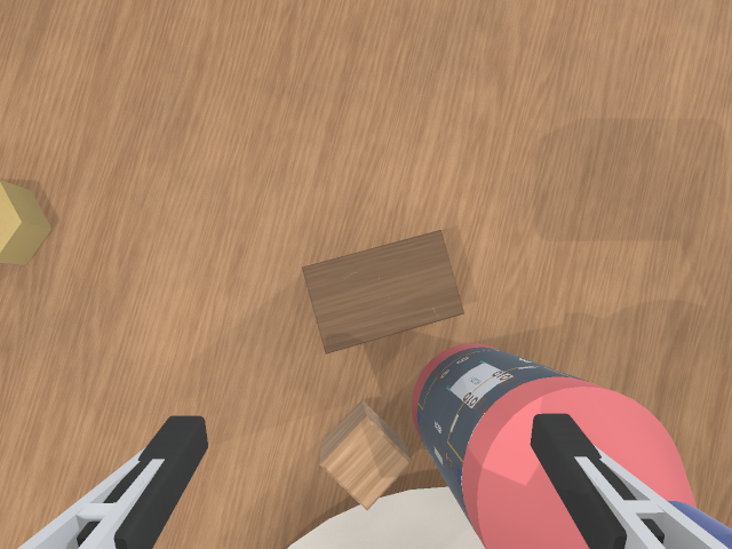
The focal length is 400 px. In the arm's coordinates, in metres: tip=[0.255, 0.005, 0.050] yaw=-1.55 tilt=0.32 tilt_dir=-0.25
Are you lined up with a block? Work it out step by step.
Block: at (382, 291)
Going straight down, the gripper lands at: (348, 353)
Error right in the picture ≈ 0.015 m
Error up in the picture ≈ 0.034 m
Picture right, in the arm's axes = (cos(yaw), sin(yaw)) = (cos(-1.55), sin(-1.55)) = (0.021, -1.000)
Picture up, in the arm's axes = (-sin(yaw), cos(yaw)) = (1.000, 0.021)
Move = error right × picture right + error up × picture up = 0.015 × (0.021, -1.000) + 0.034 × (1.000, 0.021) = (0.034, -0.014) m
Goal = tip + move = (0.255, 0.005) + (0.034, -0.014) = (0.289, -0.009) m
Distance to move = √(0.034² + (-0.014)²) = 0.037 m
Lined up (within 0.02 m)? 0.037 ≥ 0.02, so no
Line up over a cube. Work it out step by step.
Cube: at (364, 455)
Going straight down, the gripper lands at: (348, 353)
Error right in the picture ≈ 0.006 m
Error up in the picture ≈ -0.042 m
Picture right, in the arm's axes = (cos(yaw), sin(yaw)) = (cos(-1.55), sin(-1.55)) = (0.021, -1.000)
Picture up, in the arm's axes = (-sin(yaw), cos(yaw)) = (1.000, 0.021)
Move = error right × picture right + error up × picture up = 0.006 × (0.021, -1.000) + (-0.042) × (1.000, 0.021) = (-0.042, -0.007) m
Goal = tip + move = (0.255, 0.005) + (-0.042, -0.007) = (0.213, -0.002) m
Distance to move = √((-0.042)² + (-0.007)²) = 0.043 m
Already lined up (within 0.02 m)? 0.043 ≥ 0.02, so no
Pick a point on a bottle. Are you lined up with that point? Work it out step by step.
Bottle: at (498, 460)
Going straight down, the gripper lands at: (348, 353)
Error right in the picture ≈ 0.040 m
Error up in the picture ≈ -0.016 m
Picture right, in the arm's axes = (cos(yaw), sin(yaw)) = (cos(-1.55), sin(-1.55)) = (0.021, -1.000)
Picture up, in the arm's axes = (-sin(yaw), cos(yaw)) = (1.000, 0.021)
Move = error right × picture right + error up × picture up = 0.040 × (0.021, -1.000) + (-0.016) × (1.000, 0.021) = (-0.015, -0.040) m
Goal = tip + move = (0.255, 0.005) + (-0.015, -0.040) = (0.240, -0.035) m
Distance to move = √((-0.015)² + (-0.040)²) = 0.043 m
Lined up (within 0.02 m)? 0.043 ≥ 0.02, so no
